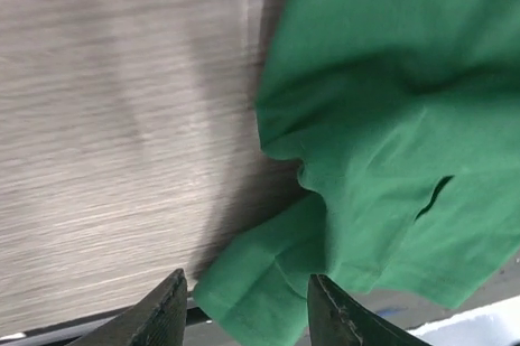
Q1. Tell me how far into the scene the green cloth @ (429, 84) sits, measured from the camera.
A1. 17.8 cm.

Q2. Lateral shift needed to align the end effector with the green cloth @ (429, 84)?
A2. 7.3 cm to the right.

